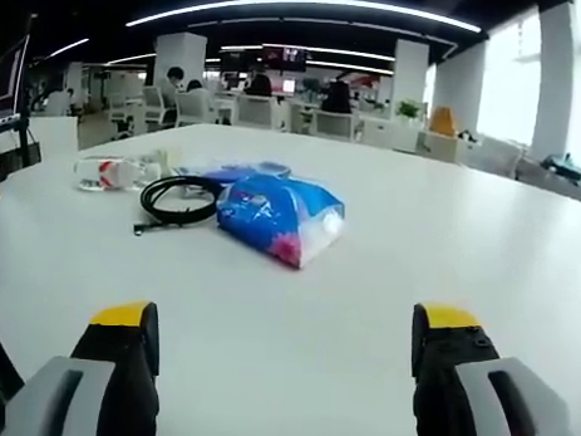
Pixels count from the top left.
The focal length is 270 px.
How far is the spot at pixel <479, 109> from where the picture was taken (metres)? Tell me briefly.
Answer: 3.18 m or so.
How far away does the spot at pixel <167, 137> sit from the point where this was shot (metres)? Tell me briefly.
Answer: Close to 0.88 m.
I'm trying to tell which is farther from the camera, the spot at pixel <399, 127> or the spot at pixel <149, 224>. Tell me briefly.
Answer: The more distant is the spot at pixel <399, 127>.
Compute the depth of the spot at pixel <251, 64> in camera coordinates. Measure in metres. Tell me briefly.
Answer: 4.78 m from the camera.
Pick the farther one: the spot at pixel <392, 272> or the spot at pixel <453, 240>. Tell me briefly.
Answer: My answer is the spot at pixel <453, 240>.
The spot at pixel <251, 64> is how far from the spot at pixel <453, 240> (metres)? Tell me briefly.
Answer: Around 5.53 m, point to point.
